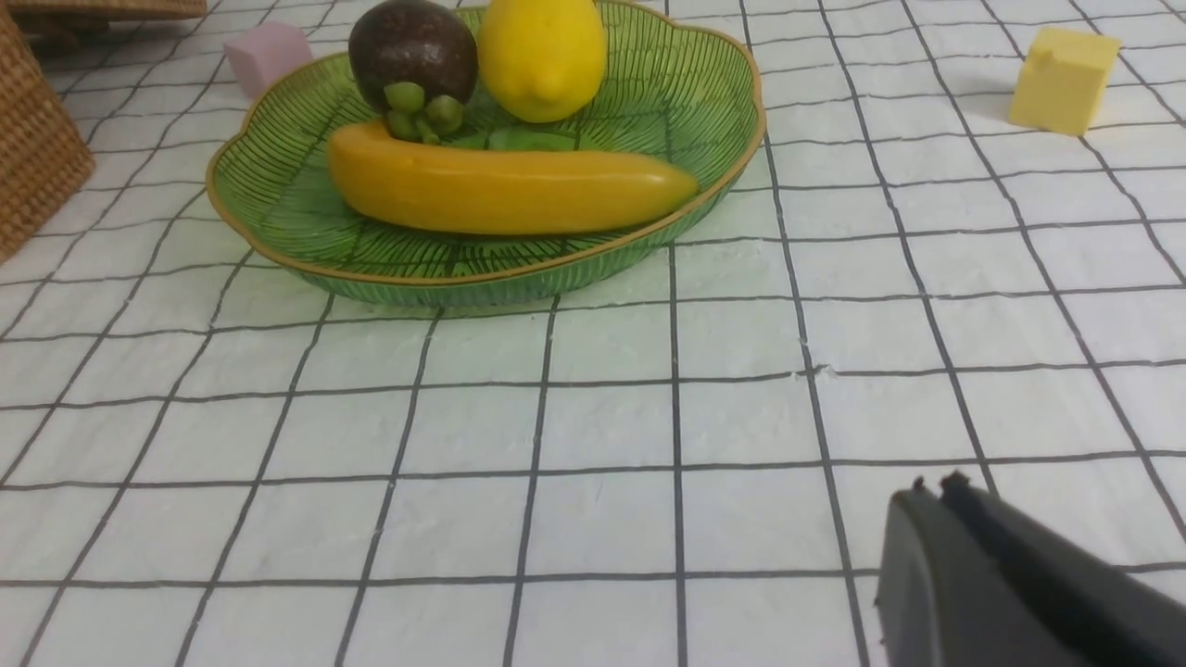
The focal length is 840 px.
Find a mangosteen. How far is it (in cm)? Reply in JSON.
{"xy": [413, 47], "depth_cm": 41.0}
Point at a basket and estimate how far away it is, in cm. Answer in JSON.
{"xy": [47, 160], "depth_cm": 42.8}
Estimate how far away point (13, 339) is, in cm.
36.0
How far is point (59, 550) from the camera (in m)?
0.276
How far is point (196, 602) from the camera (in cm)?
25.6
